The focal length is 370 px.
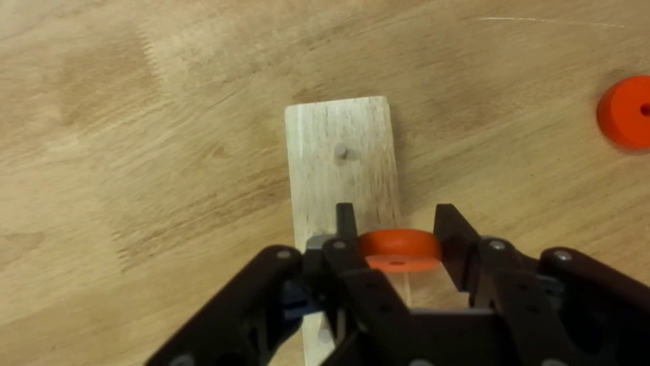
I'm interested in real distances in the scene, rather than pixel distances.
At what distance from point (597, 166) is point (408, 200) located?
101 millimetres

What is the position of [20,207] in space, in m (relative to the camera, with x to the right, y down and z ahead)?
(-0.165, 0.012, 0.202)

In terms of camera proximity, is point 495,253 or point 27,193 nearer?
point 495,253

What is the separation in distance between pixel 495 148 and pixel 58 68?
244 millimetres

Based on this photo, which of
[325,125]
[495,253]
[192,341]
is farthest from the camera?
[325,125]

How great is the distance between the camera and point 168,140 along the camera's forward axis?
203mm

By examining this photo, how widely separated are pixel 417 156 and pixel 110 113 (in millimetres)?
169

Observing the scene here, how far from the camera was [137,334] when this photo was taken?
194 millimetres

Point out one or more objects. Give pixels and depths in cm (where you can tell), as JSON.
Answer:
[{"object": "wooden stand", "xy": [340, 186], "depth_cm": 18.6}, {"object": "orange ring", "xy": [399, 247]}]

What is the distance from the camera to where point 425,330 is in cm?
8.5

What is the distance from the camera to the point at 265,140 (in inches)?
7.96

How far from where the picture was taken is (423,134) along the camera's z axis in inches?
7.89

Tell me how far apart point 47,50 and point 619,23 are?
12.45 inches

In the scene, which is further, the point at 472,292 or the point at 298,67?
the point at 298,67

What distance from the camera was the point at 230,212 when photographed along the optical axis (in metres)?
0.20

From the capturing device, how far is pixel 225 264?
19.7 centimetres

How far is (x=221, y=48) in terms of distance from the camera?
20.8 centimetres

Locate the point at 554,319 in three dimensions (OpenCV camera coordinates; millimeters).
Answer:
(52, 30, 84)
